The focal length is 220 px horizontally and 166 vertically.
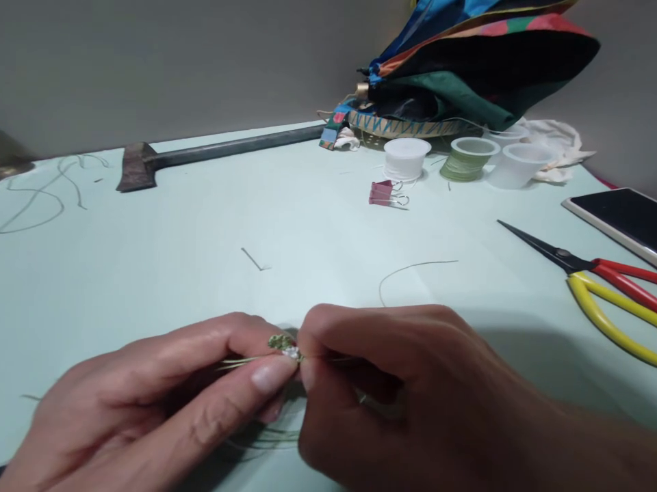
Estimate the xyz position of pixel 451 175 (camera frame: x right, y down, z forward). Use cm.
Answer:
(14.3, -10.9, 23.7)

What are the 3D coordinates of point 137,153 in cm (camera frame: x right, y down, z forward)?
(-25.1, -16.4, 30.8)

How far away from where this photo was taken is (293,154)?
0.310m

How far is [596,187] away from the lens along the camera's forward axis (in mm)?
217

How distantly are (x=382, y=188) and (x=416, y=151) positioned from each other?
7.0 centimetres

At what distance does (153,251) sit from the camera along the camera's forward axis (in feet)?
0.709

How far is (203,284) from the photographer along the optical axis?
0.188 meters

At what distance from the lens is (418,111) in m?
0.234

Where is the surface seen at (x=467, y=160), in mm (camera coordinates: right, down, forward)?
(149, -121, 219)

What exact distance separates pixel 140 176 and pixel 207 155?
8.9 cm

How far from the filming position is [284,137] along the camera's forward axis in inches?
12.67

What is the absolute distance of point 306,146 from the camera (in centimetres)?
32.0

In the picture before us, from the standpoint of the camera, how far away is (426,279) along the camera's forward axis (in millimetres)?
165

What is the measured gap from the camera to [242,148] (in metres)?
0.318
